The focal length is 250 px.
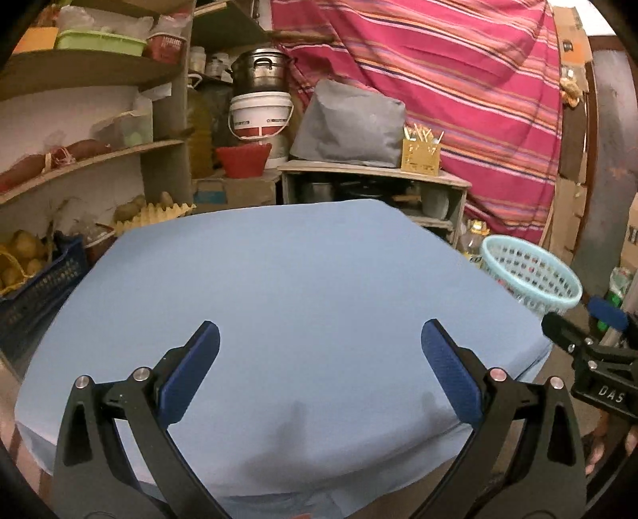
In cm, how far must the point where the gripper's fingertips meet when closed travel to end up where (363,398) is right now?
10.3

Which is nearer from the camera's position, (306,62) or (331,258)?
(331,258)

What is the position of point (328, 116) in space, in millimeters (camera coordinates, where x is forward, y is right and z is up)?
(883, 39, 556)

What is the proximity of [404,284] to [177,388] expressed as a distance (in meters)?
0.305

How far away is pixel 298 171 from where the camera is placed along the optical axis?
2.895ft

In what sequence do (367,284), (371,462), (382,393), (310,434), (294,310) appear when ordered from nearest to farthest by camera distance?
(371,462) → (310,434) → (382,393) → (294,310) → (367,284)

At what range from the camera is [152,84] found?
0.608 metres

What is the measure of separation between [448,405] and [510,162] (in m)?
1.471

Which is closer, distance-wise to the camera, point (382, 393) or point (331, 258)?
point (382, 393)

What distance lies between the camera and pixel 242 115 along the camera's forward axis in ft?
3.103

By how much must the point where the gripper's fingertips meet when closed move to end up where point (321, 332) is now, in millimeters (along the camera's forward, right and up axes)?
(116, 3, -46)

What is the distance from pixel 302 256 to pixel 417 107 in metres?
1.073

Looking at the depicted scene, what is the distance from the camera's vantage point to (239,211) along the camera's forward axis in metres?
0.567

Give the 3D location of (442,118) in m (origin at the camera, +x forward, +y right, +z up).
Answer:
(0.992, 0.626, 0.684)

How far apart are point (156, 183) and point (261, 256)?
0.771 meters

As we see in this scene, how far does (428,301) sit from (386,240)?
184 millimetres

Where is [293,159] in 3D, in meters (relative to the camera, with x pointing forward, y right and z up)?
(1.121, -0.123, 0.457)

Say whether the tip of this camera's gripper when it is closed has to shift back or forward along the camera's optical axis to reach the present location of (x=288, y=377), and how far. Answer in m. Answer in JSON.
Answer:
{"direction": "forward", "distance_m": 0.066}

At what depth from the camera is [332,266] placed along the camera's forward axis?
0.363m

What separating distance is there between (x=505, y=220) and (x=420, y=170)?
2.762ft

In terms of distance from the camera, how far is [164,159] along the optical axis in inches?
30.31

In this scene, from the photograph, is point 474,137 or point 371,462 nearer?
point 371,462

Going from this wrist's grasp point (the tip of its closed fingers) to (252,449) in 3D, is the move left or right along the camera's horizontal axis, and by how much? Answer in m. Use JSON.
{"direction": "left", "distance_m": 0.048}

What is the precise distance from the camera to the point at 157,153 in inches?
29.97

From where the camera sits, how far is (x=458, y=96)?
0.932 m

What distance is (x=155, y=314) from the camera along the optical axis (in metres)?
0.254

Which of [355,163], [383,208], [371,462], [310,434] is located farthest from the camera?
[355,163]
